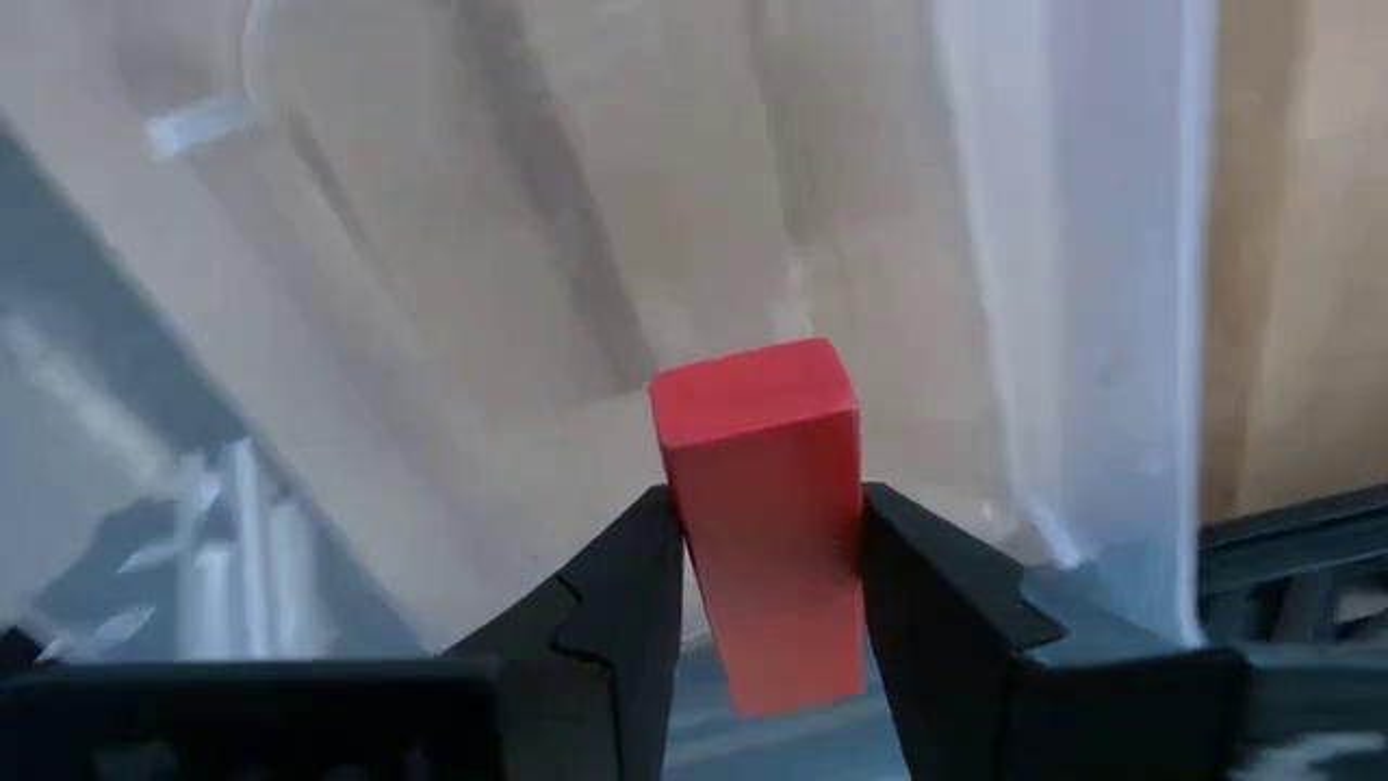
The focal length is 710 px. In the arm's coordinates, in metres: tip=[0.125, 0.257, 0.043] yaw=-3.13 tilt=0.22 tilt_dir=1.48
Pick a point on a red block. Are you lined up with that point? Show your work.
Red block: pixel (757, 521)
Going straight down, the gripper lands at: (774, 512)
Gap right in the image ≈ -0.003 m
Gap up in the image ≈ 0.009 m
Image right, in the arm's axes = (cos(yaw), sin(yaw)) = (cos(-3.13), sin(-3.13)) = (-1.000, -0.012)
Image up, in the arm's axes = (-sin(yaw), cos(yaw)) = (0.012, -1.000)
Move = gap right * image right + gap up * image up = -0.003 * (-1.000, -0.012) + 0.009 * (0.012, -1.000) = (0.003, -0.009) m
Target = tip + move = (0.125, 0.257) + (0.003, -0.009) = (0.128, 0.248) m
Distance to move = sqrt(0.003^2 + (-0.009)^2) = 0.009 m
Lined up (within 0.02 m)? 0.009 < 0.02, so yes
